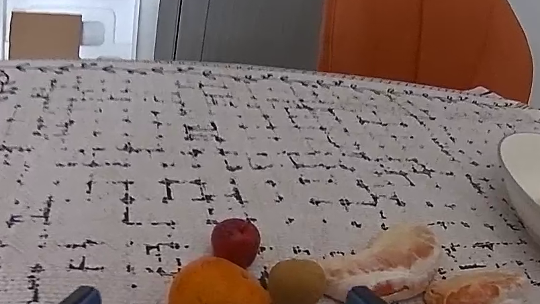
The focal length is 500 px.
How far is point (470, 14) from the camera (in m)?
0.817
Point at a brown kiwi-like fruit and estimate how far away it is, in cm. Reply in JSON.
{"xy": [295, 286], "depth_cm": 22.3}
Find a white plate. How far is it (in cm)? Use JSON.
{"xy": [523, 163], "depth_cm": 35.8}
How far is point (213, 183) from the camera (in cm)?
30.6
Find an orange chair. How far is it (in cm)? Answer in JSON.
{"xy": [422, 23], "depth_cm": 81.8}
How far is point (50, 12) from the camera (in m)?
1.518
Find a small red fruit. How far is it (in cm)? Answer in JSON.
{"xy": [236, 241], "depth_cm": 23.4}
